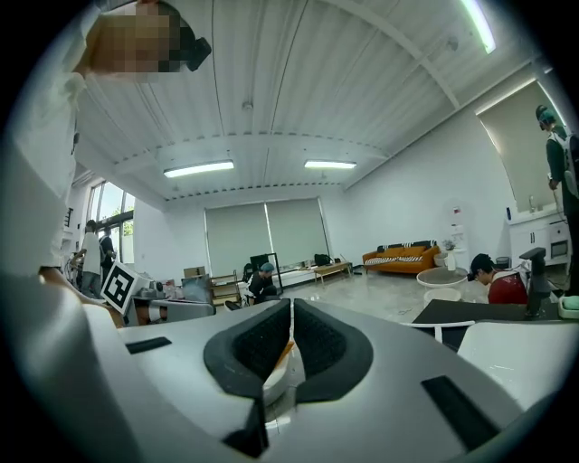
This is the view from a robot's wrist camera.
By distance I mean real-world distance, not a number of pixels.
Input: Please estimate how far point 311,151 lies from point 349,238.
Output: 309.9 centimetres.
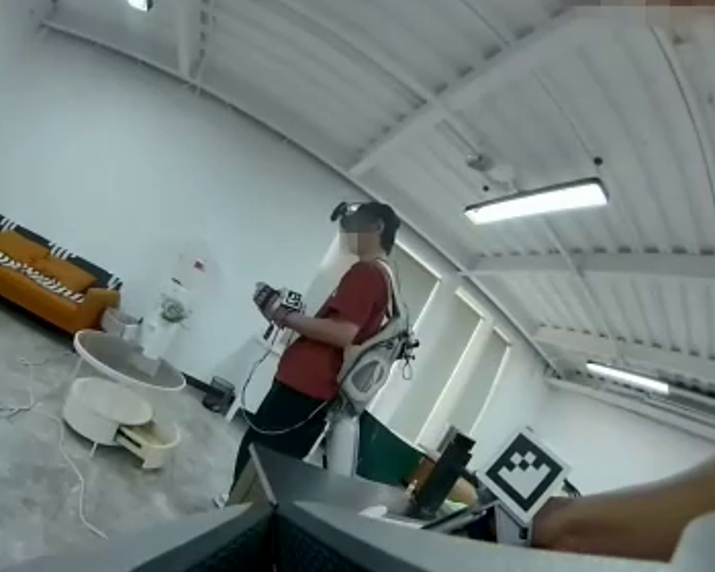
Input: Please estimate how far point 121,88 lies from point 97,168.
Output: 93.8 centimetres.
